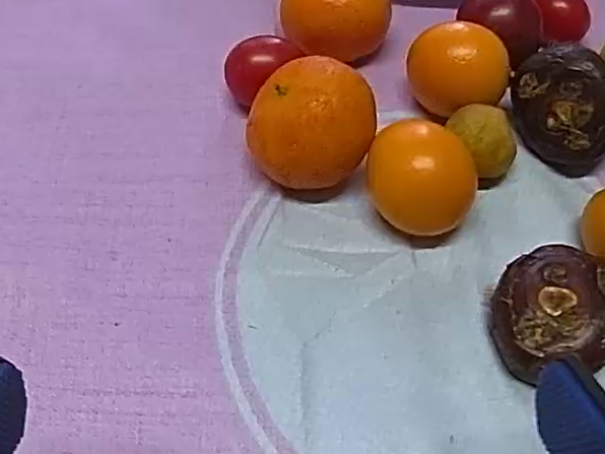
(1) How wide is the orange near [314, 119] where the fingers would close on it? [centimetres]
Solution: 3.9
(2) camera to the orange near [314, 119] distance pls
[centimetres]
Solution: 19.1
